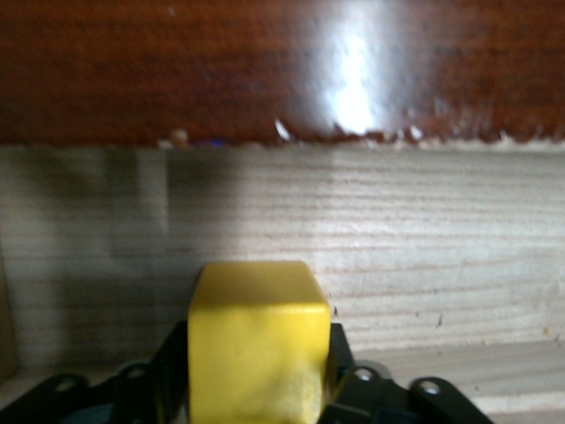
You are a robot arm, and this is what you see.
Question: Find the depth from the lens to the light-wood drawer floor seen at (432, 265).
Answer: 0.181 meters.

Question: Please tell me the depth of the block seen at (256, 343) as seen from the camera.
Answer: 0.121 meters.

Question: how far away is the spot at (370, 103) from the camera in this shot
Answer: 0.075 meters.

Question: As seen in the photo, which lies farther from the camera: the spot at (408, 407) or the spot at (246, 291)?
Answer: The spot at (246, 291).

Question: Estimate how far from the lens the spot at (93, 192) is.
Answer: 0.156 meters.

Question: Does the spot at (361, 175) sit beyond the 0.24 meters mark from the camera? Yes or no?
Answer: No.

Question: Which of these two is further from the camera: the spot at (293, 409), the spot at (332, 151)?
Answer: The spot at (332, 151).

